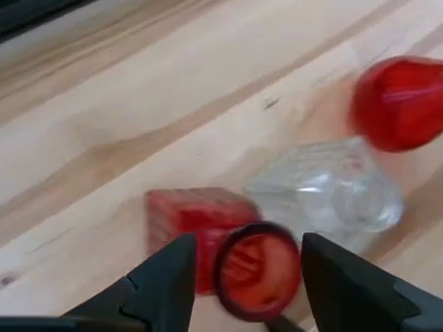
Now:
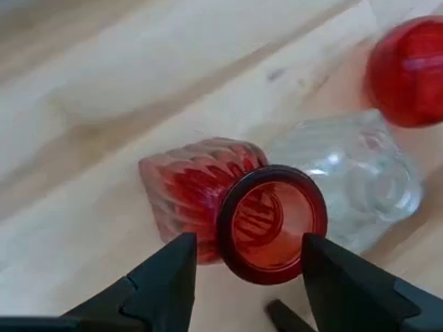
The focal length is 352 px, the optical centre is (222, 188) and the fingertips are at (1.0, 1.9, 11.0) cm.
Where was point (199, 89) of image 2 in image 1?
[204, 114]
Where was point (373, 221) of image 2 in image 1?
[358, 232]
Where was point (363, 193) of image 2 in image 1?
[349, 207]
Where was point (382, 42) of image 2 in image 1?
[364, 77]
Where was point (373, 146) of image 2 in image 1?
[357, 167]
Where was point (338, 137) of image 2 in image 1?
[326, 160]
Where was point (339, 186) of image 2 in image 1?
[328, 202]
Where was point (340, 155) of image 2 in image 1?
[328, 175]
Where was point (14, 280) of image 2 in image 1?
[28, 289]
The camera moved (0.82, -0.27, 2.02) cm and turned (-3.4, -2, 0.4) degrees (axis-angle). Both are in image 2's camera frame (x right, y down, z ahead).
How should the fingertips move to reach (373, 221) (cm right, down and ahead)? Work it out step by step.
Match in image 1: (358, 232)
Lens distortion: small, but the point shifts too little to triangulate reliably
Estimated depth ≈ 15.8 cm
Right of the camera = (x - centre x) * depth / focal length = (373 - 222) * 15.8 / 352 = 6.8 cm
Down from the camera = (y - centre y) * depth / focal length = (221 - 188) * 15.8 / 352 = 1.5 cm
From the fingertips = (right, down, depth) - fingertips = (6.8, 1.5, 15.8) - (1.0, 1.9, 11.0) = (5.8, -0.4, 4.8) cm
Between the fingers? no
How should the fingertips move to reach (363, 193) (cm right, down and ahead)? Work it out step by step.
Match in image 1: (349, 207)
Lens distortion: small
With the camera's turn undone = (349, 207) rotated by (3.4, 2, -0.4) degrees = (363, 185)
Disparity in y = 185 - 193 = -8 px, too small to triangulate
Estimated depth ≈ 15.5 cm
Right of the camera = (x - centre x) * depth / focal length = (363 - 222) * 15.5 / 352 = 6.2 cm
Down from the camera = (y - centre y) * depth / focal length = (193 - 188) * 15.5 / 352 = 0.2 cm
From the fingertips = (right, down, depth) - fingertips = (6.2, 0.2, 15.5) - (1.0, 1.9, 11.0) = (5.2, -1.7, 4.5) cm
Between the fingers? no
